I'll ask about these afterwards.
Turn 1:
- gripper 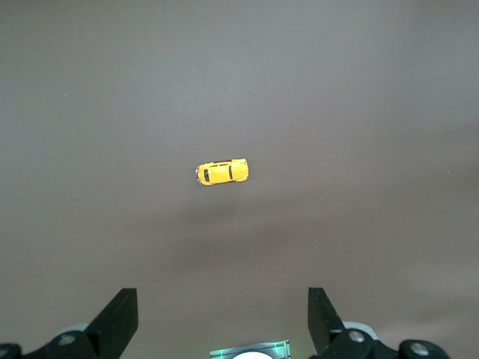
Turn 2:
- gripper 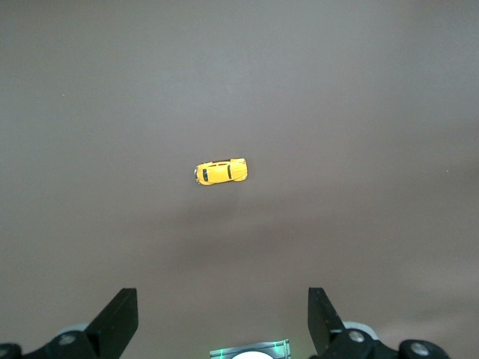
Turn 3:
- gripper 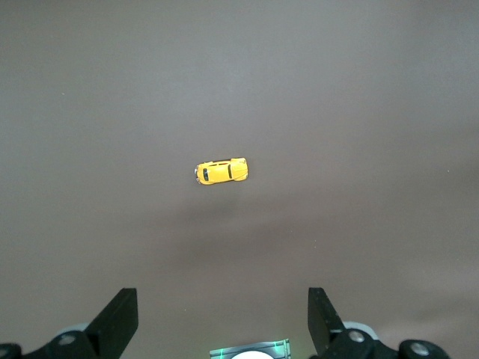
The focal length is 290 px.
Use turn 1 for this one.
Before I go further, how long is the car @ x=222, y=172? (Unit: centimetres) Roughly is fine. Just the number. 11
